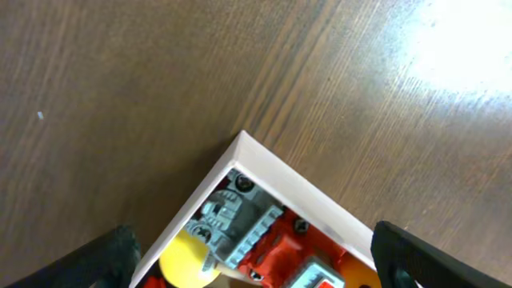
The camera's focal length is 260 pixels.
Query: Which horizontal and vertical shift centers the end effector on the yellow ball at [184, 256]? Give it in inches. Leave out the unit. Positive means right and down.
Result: [-2.1, 3.5]
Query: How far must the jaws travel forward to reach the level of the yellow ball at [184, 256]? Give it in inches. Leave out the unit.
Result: 2.6
